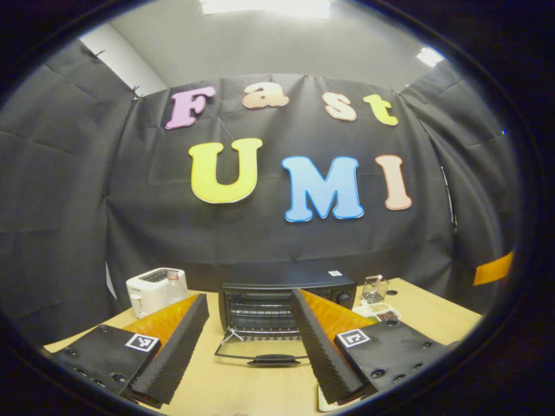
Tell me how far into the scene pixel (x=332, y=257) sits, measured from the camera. approx. 741 mm
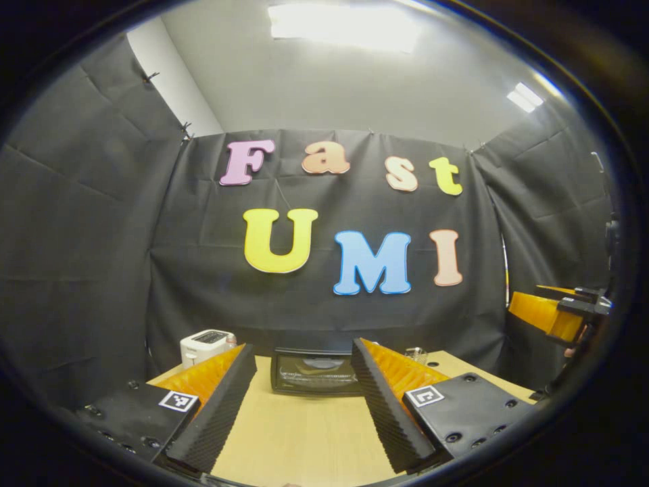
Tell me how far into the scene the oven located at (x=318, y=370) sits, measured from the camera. approx. 535 mm
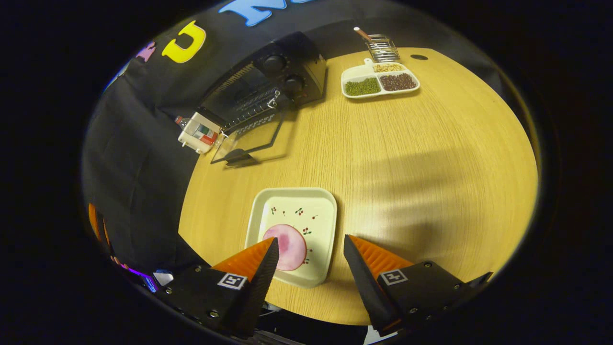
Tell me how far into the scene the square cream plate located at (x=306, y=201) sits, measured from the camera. approx. 221 mm
